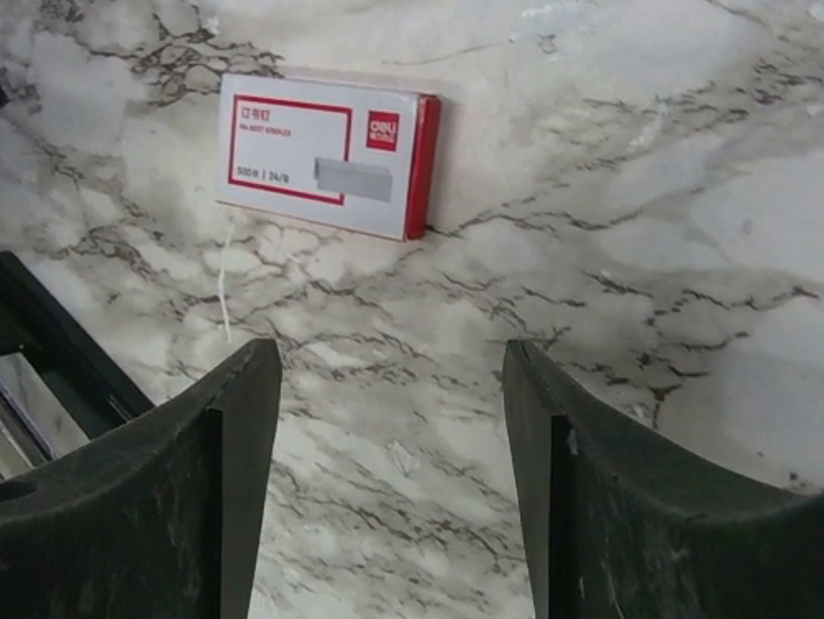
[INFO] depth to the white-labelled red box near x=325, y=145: 19.9 cm
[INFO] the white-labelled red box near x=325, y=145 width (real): 3.8 cm
